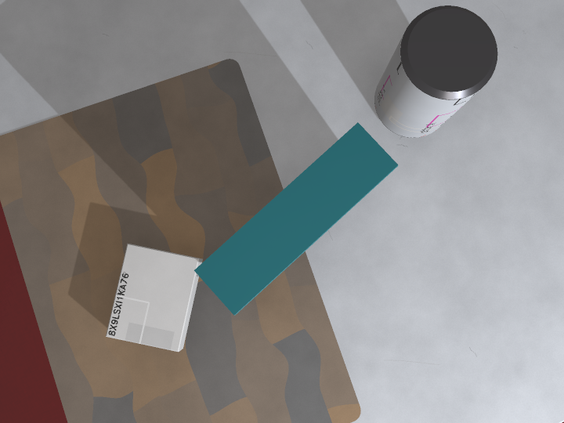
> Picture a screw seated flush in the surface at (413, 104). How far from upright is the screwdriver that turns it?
90°
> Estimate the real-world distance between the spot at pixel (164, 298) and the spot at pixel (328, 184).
0.173 m
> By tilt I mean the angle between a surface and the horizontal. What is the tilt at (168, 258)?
0°
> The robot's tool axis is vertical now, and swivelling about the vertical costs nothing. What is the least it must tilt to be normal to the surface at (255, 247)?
0°
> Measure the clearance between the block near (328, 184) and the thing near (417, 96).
0.044 m
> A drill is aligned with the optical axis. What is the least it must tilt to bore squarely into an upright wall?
84°
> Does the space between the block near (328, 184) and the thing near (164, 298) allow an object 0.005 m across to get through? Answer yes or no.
Yes
